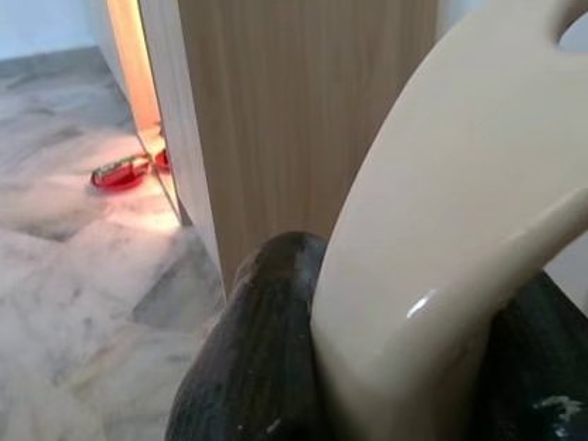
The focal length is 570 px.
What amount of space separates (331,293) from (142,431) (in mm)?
961

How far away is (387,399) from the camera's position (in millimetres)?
60

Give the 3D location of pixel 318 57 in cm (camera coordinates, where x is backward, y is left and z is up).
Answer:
(-95.5, -4.3, 27.1)

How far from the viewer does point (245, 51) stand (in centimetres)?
90.6

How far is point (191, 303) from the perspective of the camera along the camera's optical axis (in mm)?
1177

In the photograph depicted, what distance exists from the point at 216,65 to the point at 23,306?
685 mm

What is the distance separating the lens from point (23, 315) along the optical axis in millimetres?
1176

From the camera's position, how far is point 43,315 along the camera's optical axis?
117.3 centimetres

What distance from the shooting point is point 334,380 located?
0.062m

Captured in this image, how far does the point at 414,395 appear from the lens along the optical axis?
0.060 metres

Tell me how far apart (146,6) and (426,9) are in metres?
0.528

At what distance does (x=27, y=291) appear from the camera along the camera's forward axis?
124.0cm

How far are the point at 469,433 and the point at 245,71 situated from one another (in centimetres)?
89.5

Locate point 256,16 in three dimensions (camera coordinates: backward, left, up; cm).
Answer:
(-89.2, 5.7, 31.5)

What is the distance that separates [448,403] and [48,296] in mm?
1286

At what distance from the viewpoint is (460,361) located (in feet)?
0.199

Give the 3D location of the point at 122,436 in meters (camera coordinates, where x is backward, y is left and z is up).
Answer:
(-0.923, 0.281, -0.354)
